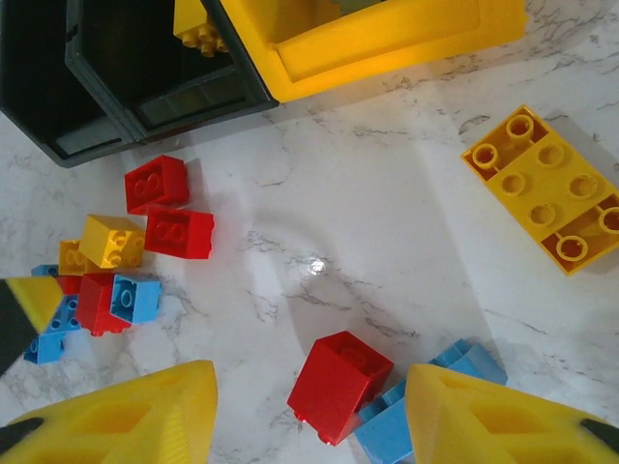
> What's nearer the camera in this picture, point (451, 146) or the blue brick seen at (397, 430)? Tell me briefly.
The blue brick seen at (397, 430) is nearer the lens.
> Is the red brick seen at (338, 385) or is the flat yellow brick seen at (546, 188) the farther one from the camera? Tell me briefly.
I'd go with the red brick.
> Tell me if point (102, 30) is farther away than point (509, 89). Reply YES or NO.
YES
